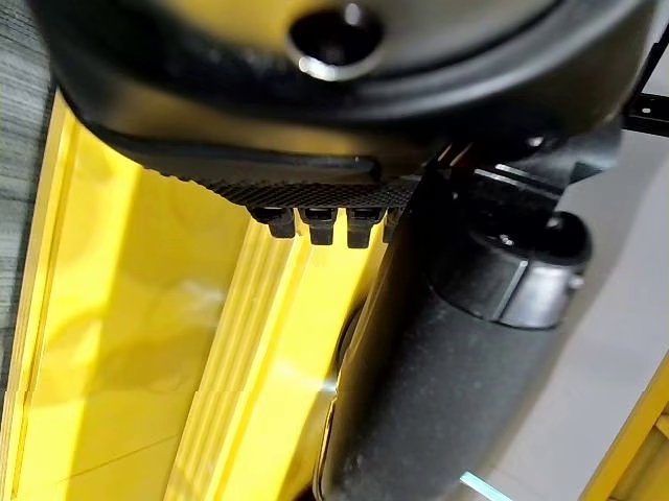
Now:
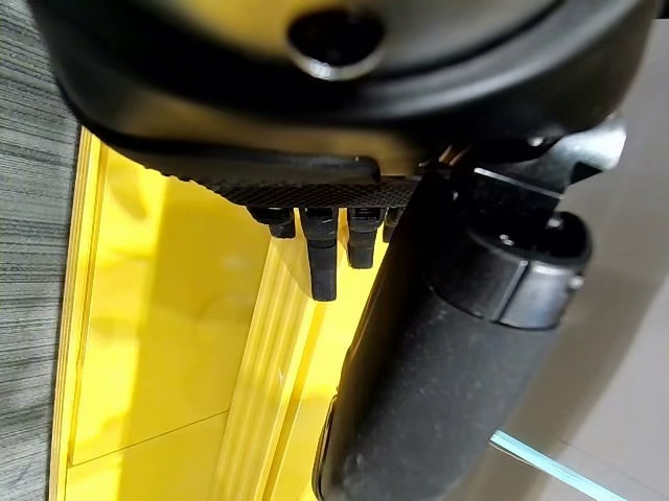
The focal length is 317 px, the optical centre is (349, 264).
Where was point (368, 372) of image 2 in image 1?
on the gripper
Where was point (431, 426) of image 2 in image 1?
on the gripper
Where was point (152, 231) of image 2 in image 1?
[100, 274]
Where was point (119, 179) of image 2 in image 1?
[69, 226]
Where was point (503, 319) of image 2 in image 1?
on the gripper
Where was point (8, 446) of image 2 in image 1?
out of view
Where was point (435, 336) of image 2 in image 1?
on the gripper
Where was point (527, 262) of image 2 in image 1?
on the gripper
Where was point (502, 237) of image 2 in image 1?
on the gripper
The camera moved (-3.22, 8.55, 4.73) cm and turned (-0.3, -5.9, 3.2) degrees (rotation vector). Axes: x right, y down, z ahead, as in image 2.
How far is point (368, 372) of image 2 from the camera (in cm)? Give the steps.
Match in image 1: it moves with the camera, so can't triangulate
Estimated depth: about 7.8 cm
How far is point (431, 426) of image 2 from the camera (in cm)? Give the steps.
Match in image 1: it moves with the camera, so can't triangulate
Estimated depth: about 7.3 cm
